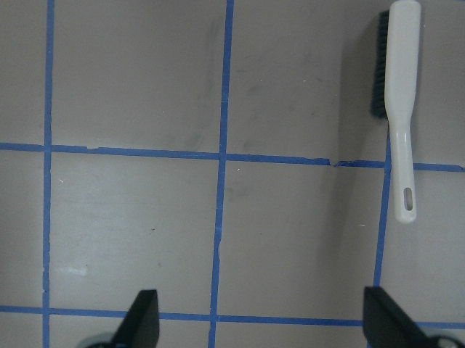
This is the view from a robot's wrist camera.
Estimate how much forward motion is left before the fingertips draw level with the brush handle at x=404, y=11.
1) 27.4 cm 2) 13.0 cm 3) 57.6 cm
1) 27.4 cm
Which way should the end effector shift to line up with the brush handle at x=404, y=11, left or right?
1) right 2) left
1) right
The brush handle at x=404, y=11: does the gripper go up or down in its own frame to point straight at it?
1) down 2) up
2) up
